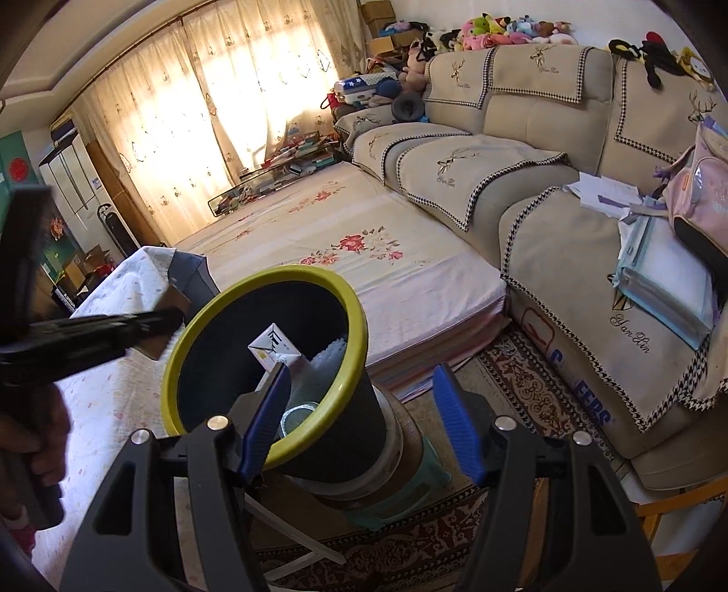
**What's the depth to the point at (x=350, y=216), in m? Roughly is fine.**
1.4 m.

**What is the distance between the point at (x=323, y=177) and the point at (x=548, y=332), measured point to point, in m? Roughly is fine.**
1.9 m.

**Depth comparison between the point at (x=323, y=177) and the point at (x=363, y=157): which is farther?**
The point at (x=323, y=177).

